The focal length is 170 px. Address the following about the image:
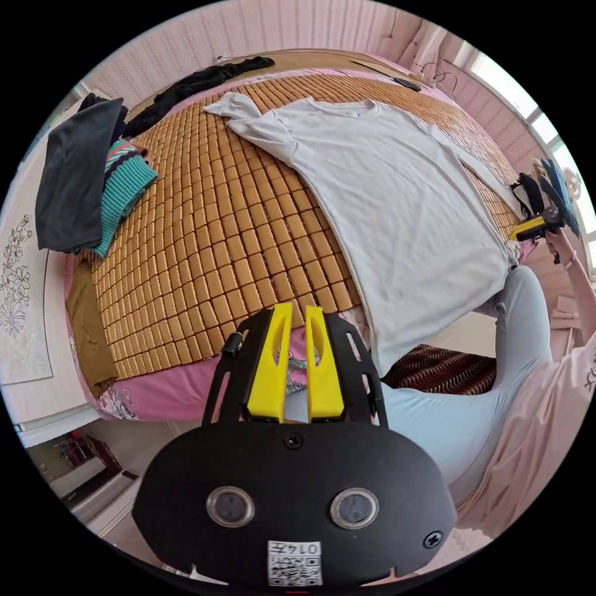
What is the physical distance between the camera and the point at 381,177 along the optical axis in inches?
10.78

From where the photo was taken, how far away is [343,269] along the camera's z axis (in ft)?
0.855

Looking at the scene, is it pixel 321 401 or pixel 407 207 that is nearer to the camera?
pixel 321 401

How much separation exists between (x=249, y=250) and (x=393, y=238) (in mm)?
243

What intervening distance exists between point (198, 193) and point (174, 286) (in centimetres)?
19.0

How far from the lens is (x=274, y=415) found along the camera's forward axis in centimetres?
6.0

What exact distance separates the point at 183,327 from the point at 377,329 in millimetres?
325

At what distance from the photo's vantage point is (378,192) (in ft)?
0.887

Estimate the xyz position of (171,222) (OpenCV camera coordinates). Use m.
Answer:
(-0.259, -0.164, 0.272)

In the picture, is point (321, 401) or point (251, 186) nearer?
point (321, 401)

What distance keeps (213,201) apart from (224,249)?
10.7 centimetres

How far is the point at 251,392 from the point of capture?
0.066m

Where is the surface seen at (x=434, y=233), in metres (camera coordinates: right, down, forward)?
(0.262, -0.138, 0.263)

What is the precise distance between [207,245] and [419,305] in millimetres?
378

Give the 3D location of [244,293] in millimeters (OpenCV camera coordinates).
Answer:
(-84, -17, 260)

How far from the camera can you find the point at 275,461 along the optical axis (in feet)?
0.132

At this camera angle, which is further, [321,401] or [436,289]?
[436,289]

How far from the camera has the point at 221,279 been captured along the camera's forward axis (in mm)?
260

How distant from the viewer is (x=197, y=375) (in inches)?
10.43

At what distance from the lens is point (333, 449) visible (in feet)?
0.142

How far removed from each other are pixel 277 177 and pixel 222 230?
14.0 cm
